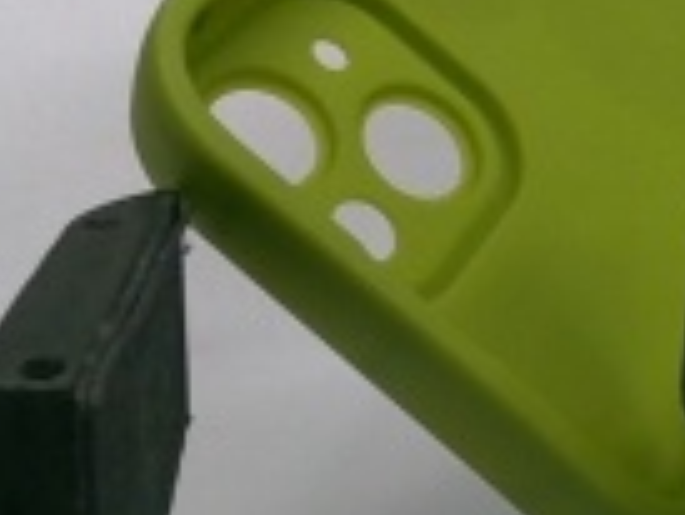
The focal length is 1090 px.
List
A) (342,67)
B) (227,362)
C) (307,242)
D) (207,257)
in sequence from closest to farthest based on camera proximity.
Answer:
(307,242) < (342,67) < (227,362) < (207,257)

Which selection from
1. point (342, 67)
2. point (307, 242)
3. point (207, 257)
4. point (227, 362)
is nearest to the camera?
point (307, 242)

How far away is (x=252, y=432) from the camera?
0.762 feet

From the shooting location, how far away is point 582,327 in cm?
11.5

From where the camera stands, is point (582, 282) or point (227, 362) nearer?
point (582, 282)

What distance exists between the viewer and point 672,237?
0.133 meters

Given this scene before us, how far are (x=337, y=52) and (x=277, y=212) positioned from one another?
30mm

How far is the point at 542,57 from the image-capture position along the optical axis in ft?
0.448

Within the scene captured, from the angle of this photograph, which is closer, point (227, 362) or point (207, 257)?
point (227, 362)

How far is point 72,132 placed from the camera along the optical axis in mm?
294

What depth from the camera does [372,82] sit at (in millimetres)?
116

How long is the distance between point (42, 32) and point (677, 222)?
24.0 cm

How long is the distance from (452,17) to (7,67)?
0.212 m

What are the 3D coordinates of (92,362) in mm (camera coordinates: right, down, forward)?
(-17, 7, 73)

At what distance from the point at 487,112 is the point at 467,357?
1.58 inches

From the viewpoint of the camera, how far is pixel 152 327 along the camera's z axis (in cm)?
8.4

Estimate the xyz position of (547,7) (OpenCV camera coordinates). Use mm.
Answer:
(27, -33, 144)

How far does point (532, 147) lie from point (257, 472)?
120mm

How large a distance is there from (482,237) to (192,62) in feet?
0.116

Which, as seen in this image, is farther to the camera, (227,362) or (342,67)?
(227,362)

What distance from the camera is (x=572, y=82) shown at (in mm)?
138

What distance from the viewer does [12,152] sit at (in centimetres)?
28.1

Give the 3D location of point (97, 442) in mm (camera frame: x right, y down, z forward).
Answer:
(-16, 12, 71)
